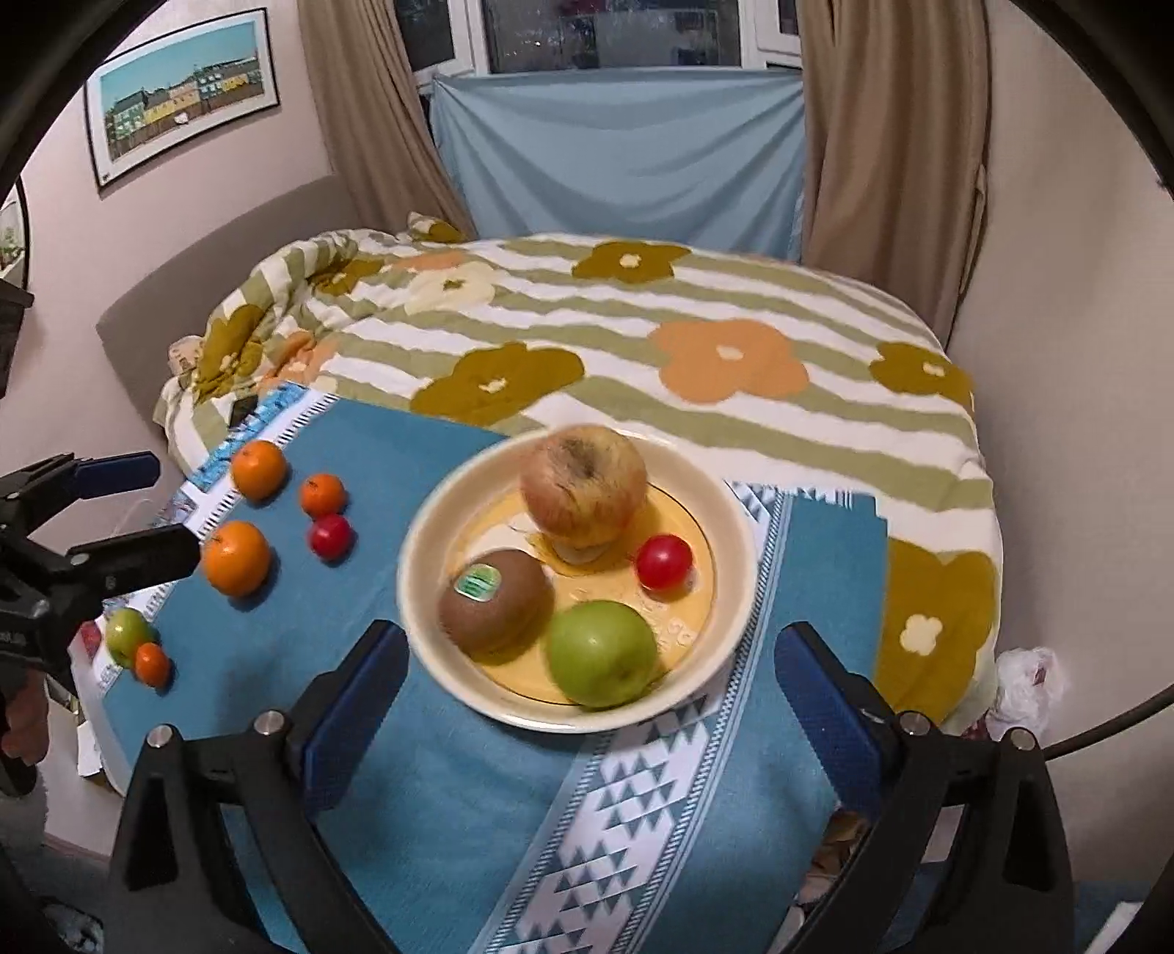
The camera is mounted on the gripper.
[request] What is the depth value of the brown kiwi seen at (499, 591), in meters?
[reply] 0.220 meters
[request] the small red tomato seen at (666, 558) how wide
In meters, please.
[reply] 0.031 meters
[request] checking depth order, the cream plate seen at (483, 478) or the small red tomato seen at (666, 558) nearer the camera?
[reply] the small red tomato
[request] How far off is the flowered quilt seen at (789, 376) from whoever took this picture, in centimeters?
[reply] 68.4 centimeters
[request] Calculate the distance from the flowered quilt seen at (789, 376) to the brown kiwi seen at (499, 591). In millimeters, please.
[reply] 654 millimeters
